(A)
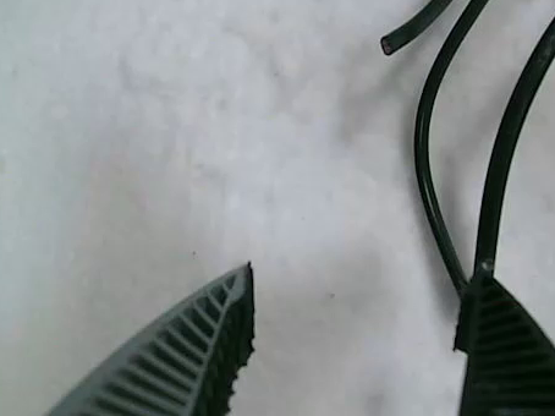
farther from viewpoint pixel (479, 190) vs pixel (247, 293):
Pixel (479, 190).
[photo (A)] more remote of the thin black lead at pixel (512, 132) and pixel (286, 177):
Pixel (286, 177).
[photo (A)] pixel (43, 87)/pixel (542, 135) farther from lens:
Pixel (43, 87).
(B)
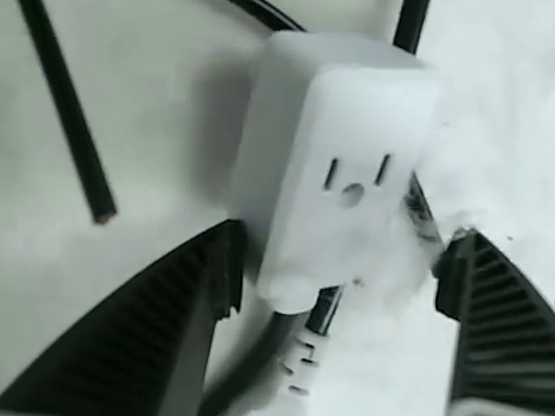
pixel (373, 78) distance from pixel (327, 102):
9 millimetres.
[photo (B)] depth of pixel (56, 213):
143 millimetres.
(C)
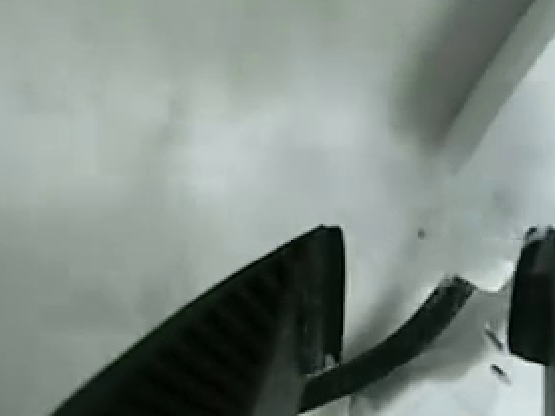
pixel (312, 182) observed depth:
155 millimetres.
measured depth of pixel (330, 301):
127 millimetres.
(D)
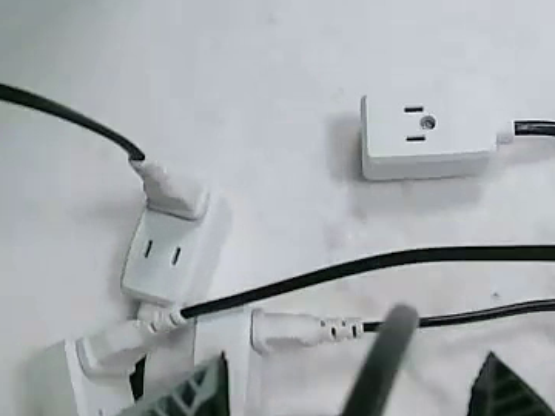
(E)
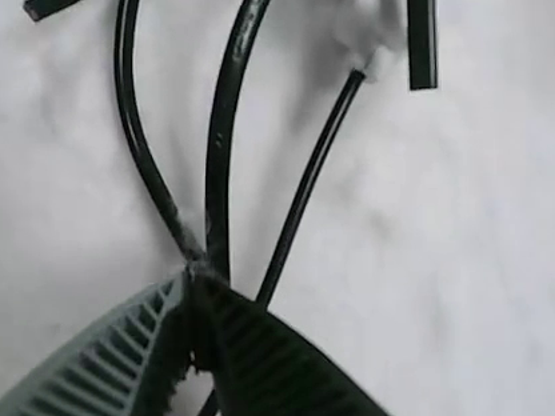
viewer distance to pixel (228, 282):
124 millimetres.
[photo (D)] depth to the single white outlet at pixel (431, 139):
252 millimetres.
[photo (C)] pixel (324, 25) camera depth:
145 millimetres.
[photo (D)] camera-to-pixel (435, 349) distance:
238 millimetres.
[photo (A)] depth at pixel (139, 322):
167 millimetres.
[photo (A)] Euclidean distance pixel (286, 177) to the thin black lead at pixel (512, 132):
62 millimetres.
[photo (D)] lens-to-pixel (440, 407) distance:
233 millimetres.
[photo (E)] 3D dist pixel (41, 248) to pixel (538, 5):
119 millimetres.
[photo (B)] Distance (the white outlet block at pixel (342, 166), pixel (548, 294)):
69 millimetres.
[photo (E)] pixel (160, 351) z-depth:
103 millimetres.
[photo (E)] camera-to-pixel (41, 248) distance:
133 millimetres.
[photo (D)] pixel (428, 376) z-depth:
236 millimetres.
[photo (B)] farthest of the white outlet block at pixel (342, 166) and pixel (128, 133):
Pixel (128, 133).
